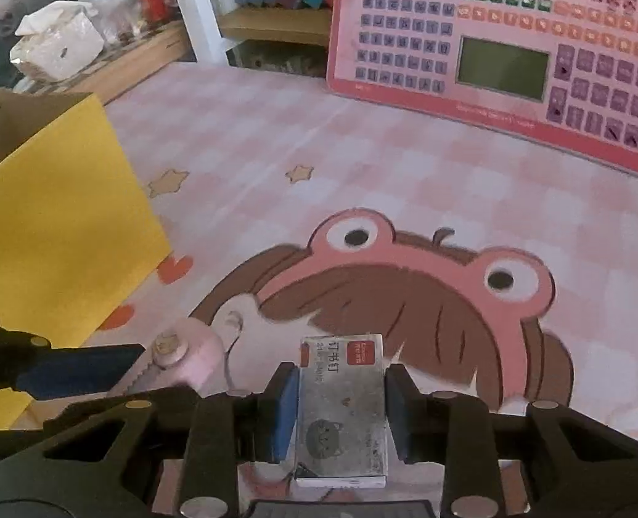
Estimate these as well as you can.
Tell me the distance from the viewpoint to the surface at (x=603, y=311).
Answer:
20.3 centimeters
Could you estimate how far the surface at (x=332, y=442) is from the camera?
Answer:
12.3 centimeters
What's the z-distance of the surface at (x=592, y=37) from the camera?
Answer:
25.0 centimeters
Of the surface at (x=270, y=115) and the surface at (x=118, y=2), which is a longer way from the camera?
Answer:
The surface at (x=118, y=2)
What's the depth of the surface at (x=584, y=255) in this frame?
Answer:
23.0 centimeters
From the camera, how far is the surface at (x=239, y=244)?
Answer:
28.7 centimeters
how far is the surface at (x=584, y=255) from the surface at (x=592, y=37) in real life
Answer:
15.8 centimeters
